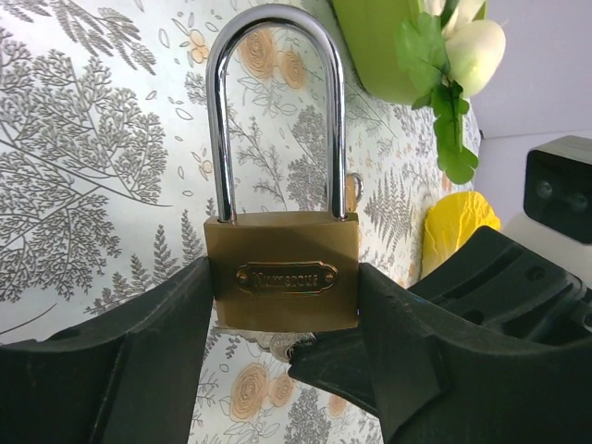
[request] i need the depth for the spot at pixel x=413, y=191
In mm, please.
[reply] 508 millimeters
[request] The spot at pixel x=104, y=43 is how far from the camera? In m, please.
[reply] 0.163 meters
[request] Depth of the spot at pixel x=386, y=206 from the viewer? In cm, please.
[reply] 43.3 centimeters
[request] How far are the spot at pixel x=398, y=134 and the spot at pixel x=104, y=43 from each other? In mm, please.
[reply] 365 millimeters
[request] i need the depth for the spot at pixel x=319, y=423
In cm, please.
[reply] 33.9 centimeters
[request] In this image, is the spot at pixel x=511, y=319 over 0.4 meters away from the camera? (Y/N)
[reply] N
